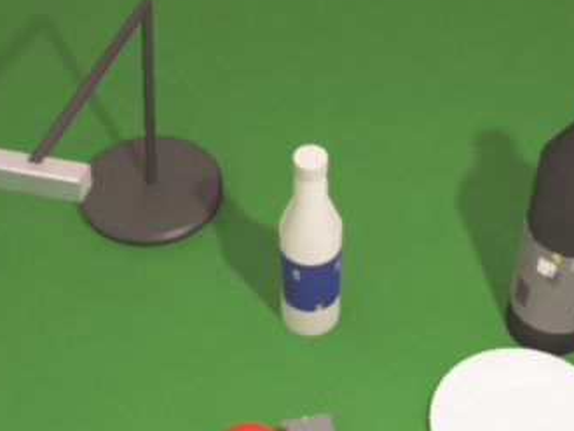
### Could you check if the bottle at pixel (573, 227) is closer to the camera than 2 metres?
yes

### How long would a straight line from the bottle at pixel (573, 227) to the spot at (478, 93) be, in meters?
0.43

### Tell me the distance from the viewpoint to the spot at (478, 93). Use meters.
1.47

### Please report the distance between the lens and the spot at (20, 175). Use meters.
1.01

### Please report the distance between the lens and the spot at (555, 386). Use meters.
1.18

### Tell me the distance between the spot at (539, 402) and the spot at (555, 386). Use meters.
0.02

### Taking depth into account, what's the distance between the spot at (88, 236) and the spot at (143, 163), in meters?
0.11

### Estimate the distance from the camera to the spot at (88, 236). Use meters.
1.33

